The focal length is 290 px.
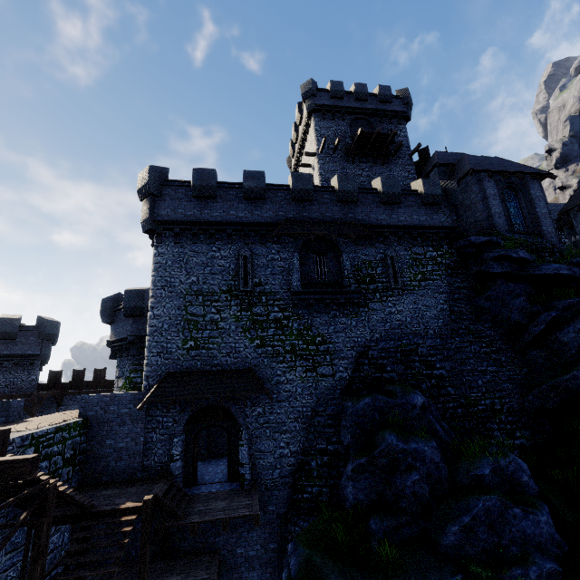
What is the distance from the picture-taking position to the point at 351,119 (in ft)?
94.5

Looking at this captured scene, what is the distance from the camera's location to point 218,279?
16703 mm

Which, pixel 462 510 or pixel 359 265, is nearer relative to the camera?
pixel 462 510

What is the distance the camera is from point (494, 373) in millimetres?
16781

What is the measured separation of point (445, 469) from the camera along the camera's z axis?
12.0 m

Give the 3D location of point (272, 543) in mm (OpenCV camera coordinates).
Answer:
(-821, 11764, 13469)

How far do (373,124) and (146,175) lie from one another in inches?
905

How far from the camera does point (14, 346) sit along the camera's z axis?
25.1m

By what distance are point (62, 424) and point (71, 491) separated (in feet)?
12.1

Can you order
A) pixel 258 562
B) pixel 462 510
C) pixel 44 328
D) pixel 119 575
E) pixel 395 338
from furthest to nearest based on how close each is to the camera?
1. pixel 44 328
2. pixel 395 338
3. pixel 258 562
4. pixel 119 575
5. pixel 462 510

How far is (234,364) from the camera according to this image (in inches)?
611

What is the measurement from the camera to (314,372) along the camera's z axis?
52.6 feet

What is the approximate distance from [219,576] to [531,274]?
2332 cm

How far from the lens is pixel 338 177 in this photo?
18781 mm

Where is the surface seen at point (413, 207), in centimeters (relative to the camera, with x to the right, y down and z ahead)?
(837, -561, 1962)

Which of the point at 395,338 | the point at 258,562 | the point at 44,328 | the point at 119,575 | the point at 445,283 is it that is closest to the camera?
the point at 119,575

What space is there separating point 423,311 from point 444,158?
54.3 ft

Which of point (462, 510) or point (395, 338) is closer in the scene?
point (462, 510)

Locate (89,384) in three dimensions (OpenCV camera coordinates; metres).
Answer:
(-19.53, 9.22, 28.22)

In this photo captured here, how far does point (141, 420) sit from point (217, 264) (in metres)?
8.83

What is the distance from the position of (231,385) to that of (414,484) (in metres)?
8.95

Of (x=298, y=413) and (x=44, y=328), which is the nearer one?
(x=298, y=413)

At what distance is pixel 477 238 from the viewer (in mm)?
18797
